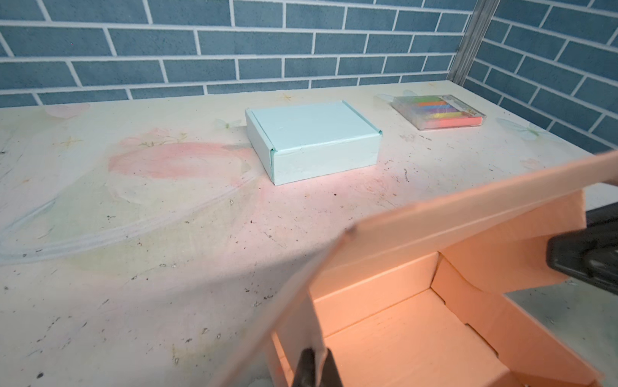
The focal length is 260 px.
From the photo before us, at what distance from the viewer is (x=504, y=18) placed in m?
0.618

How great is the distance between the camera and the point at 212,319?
0.188 metres

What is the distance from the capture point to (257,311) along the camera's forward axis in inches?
7.69

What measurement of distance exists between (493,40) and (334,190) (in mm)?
641

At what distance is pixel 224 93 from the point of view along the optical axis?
53.0cm

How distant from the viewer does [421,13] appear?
1.972 ft

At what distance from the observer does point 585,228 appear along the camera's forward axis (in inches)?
4.73

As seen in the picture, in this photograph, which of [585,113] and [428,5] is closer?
[585,113]

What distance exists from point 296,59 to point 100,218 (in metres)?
0.443

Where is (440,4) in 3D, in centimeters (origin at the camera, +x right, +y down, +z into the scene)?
(30.1, -39.9, 60.7)

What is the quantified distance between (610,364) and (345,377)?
0.211m

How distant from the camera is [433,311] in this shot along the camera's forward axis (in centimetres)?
20.4

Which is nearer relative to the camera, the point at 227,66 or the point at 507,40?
the point at 227,66

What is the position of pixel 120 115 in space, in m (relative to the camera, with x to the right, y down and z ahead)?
(-0.284, -0.108, 0.400)

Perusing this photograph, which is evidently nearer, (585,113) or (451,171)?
(451,171)

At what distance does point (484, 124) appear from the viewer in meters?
0.500

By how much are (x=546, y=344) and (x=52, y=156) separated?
1.652 feet
